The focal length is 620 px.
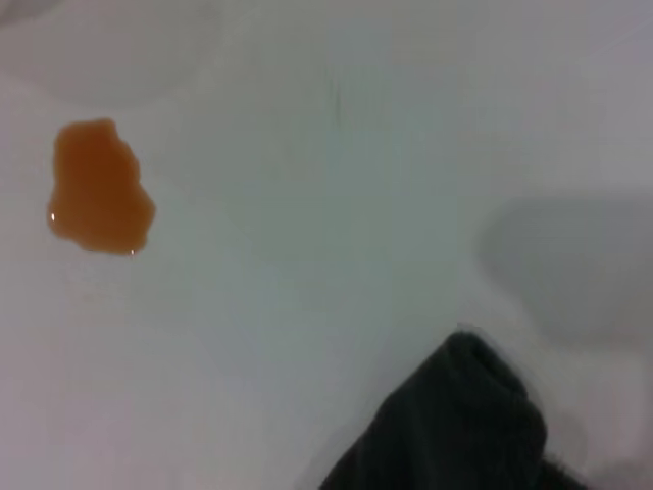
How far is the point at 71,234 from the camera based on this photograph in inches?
8.81

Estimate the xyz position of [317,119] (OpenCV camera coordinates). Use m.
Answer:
(-0.006, -0.047, 0.227)

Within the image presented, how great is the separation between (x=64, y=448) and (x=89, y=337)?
0.123 feet

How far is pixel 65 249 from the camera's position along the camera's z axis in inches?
8.78

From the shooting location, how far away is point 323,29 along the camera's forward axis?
235 millimetres

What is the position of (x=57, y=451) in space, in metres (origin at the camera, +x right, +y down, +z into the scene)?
(-0.093, 0.069, 0.210)

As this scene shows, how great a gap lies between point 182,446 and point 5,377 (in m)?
0.067

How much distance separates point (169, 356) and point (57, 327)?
0.136 ft

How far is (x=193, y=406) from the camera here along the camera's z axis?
0.210 meters

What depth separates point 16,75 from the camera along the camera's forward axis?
0.235 meters

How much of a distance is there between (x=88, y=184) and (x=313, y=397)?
0.368 feet

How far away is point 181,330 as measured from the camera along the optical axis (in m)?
0.216

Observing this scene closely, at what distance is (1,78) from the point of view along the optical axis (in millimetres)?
235

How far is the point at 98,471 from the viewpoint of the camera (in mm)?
208

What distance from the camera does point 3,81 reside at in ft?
0.771

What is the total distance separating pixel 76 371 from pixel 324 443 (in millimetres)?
89

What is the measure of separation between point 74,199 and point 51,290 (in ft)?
0.110

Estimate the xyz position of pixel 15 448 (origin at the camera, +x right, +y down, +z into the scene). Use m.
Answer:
(-0.108, 0.068, 0.211)
